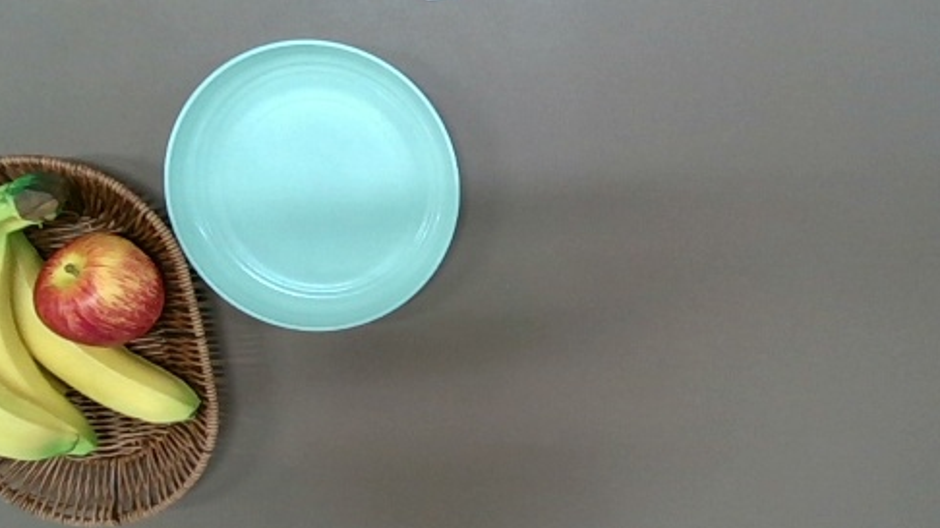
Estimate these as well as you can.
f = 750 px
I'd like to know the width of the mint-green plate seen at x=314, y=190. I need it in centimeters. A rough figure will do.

It measures about 20 cm.

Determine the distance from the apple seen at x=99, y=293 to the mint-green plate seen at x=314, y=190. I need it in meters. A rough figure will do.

Just about 0.15 m.

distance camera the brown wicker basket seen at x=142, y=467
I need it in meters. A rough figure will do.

Estimated at 0.57 m.

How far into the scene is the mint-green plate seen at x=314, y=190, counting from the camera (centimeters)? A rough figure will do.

Roughly 52 cm from the viewpoint.

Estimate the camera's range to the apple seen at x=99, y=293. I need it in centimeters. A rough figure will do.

Close to 48 cm.

